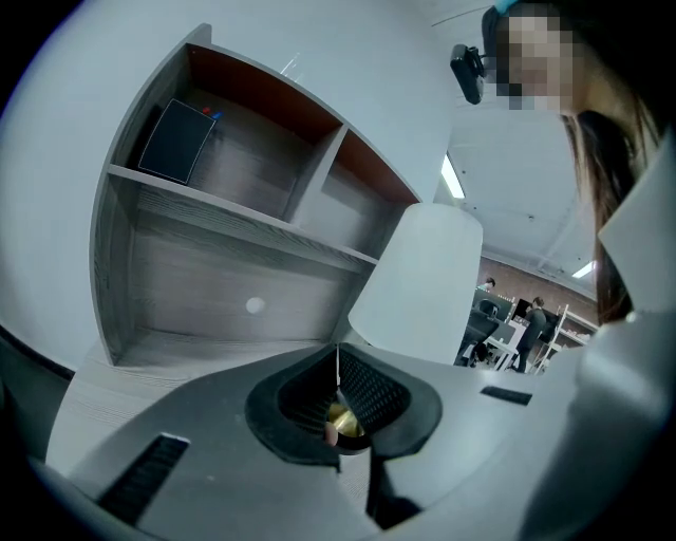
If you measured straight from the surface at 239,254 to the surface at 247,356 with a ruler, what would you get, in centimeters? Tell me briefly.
Around 24.2 cm, point to point.
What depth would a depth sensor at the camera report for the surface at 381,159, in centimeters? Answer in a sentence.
I'd say 27.2 cm.
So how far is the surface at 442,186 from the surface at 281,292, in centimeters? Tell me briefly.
Around 336.3 cm.
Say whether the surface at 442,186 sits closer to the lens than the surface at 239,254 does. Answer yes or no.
no
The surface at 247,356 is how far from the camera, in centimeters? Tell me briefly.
Looks like 32.2 cm.
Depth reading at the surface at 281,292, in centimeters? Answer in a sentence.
It's about 39.3 cm away.
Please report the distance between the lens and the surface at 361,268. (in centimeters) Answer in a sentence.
It's roughly 49.8 cm from the lens.
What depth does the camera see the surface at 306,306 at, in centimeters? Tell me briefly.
Maybe 45.3 cm.
